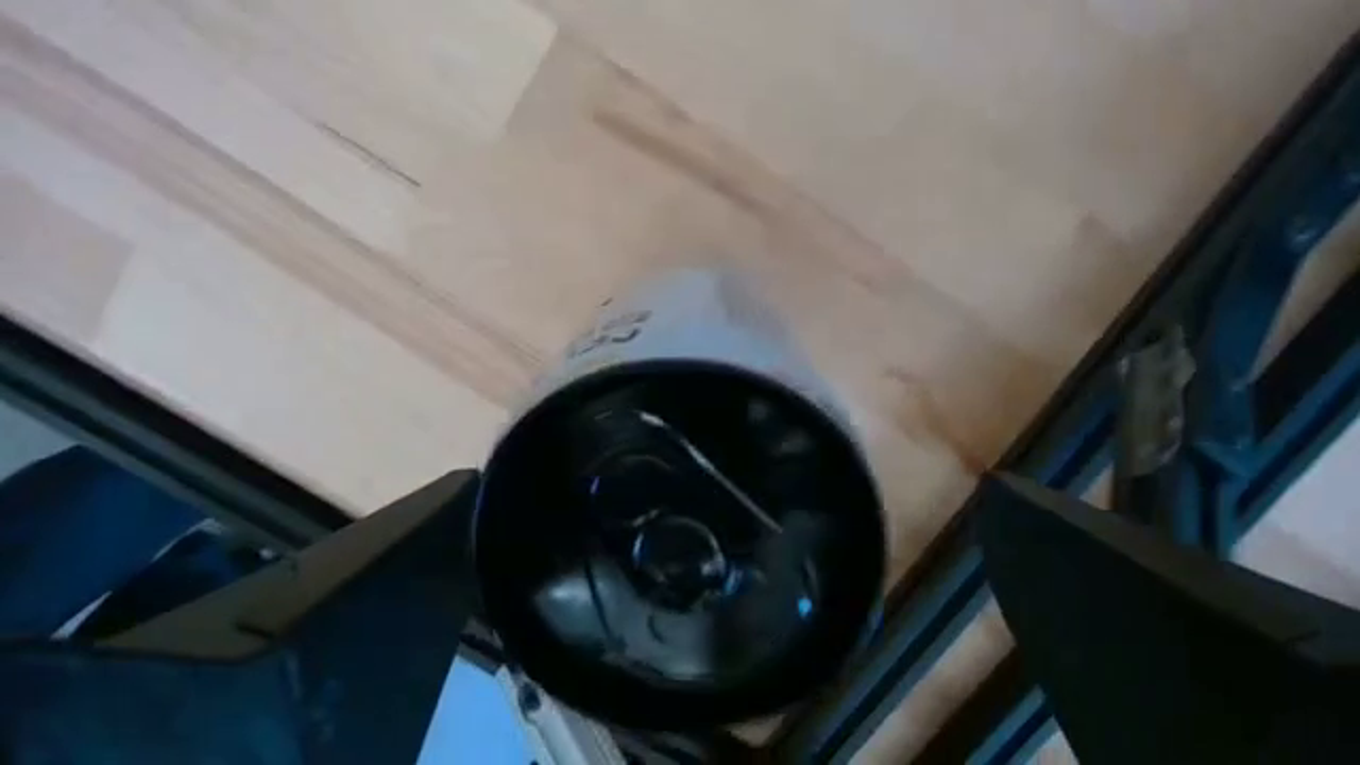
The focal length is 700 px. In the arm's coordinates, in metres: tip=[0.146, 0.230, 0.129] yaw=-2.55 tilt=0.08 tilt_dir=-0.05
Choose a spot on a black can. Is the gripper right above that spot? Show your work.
Black can: at (681, 532)
Spot straight below the gripper: (750, 499)
Error right in the picture ≈ -0.009 m
Error up in the picture ≈ 0.004 m
Picture right, in the arm's axes = (cos(yaw), sin(yaw)) = (cos(-2.55), sin(-2.55)) = (-0.830, -0.558)
Picture up, in the arm's axes = (-sin(yaw), cos(yaw)) = (0.558, -0.830)
Move = error right × picture right + error up × picture up = -0.009 × (-0.830, -0.558) + 0.004 × (0.558, -0.830) = (0.010, 0.002) m
Target = tip + move = (0.146, 0.230) + (0.010, 0.002) = (0.156, 0.232) m
Length of the move = √(0.010² + 0.002²) = 0.010 m
Lined up (within 0.02 m)? 0.010 < 0.02, so yes
